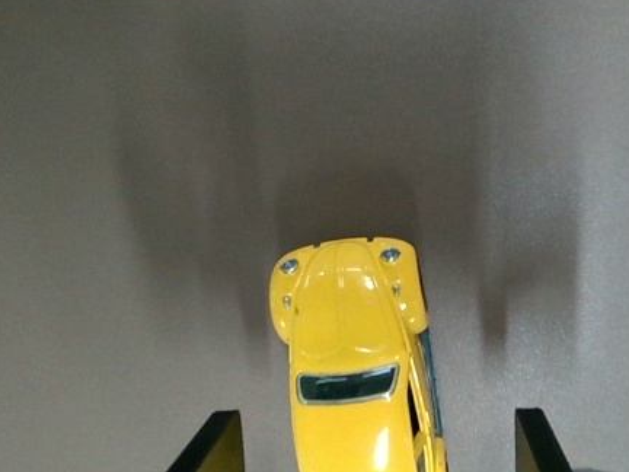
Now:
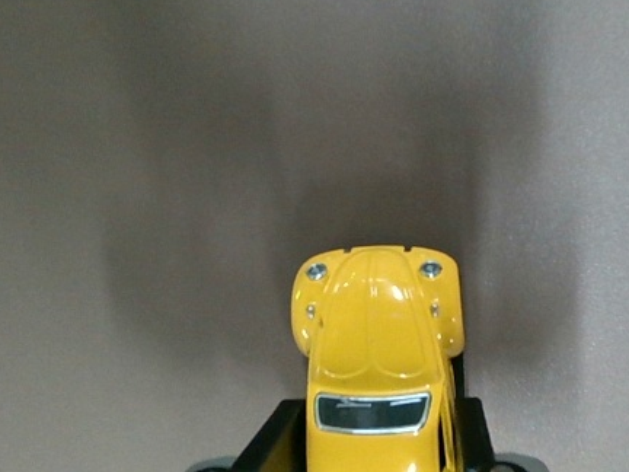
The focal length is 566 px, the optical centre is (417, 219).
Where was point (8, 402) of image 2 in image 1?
out of view
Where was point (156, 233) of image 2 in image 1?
out of view
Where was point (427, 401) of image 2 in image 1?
moved
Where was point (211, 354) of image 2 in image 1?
out of view
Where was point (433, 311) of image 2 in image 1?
moved
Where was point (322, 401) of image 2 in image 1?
moved
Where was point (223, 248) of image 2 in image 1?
out of view
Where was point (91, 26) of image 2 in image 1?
out of view
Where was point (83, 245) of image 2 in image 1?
out of view
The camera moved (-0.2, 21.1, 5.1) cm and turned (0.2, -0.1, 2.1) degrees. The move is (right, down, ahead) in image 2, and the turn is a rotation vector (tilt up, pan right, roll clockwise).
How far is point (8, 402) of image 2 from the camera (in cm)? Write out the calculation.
Same point in image 1: out of view, so can't triangulate
Depth by eye ≈ 17.7 cm
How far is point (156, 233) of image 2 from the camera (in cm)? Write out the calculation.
Same point in image 1: out of view, so can't triangulate
Depth by eye ≈ 16.6 cm
